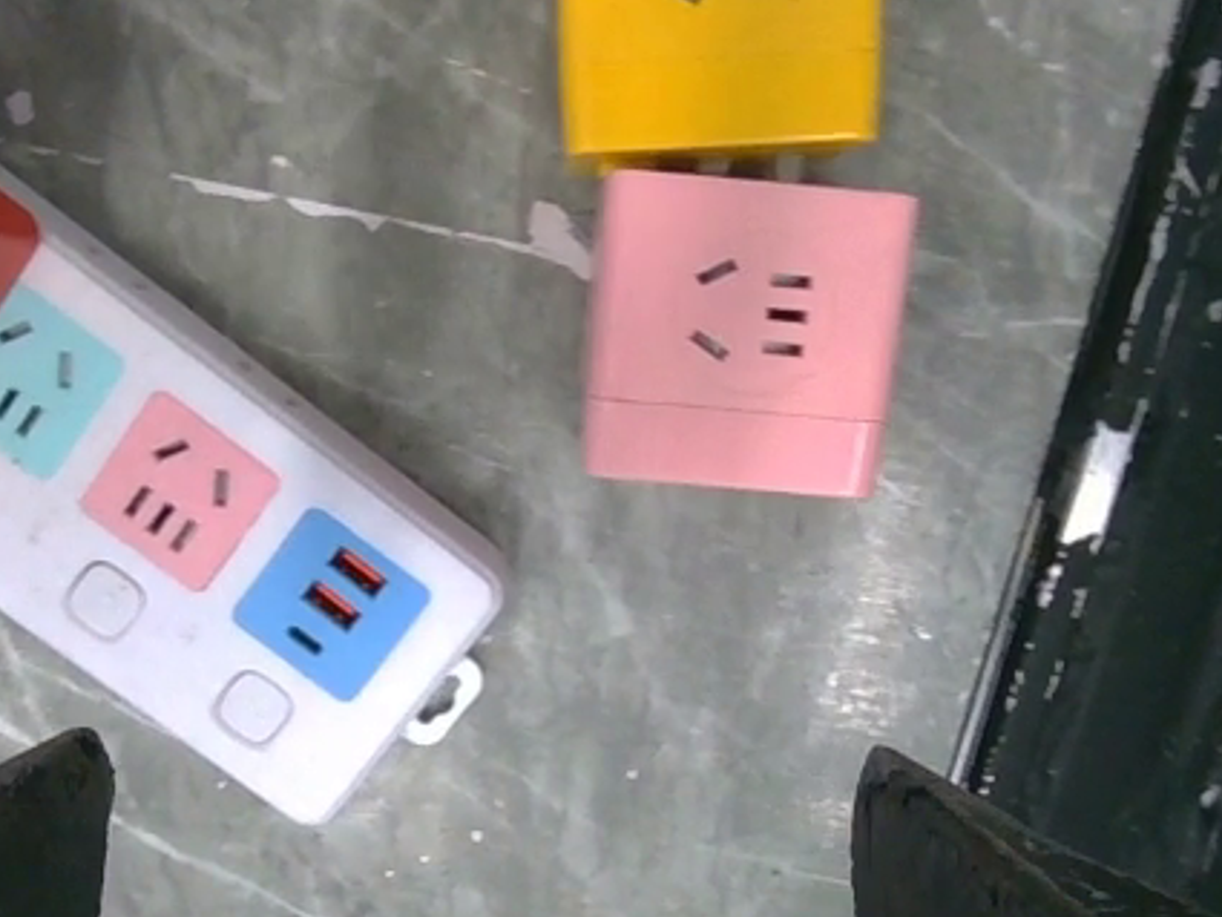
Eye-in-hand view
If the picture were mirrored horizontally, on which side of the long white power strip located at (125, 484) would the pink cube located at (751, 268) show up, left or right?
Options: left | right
left
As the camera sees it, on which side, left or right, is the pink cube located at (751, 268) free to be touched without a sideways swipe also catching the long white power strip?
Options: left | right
right
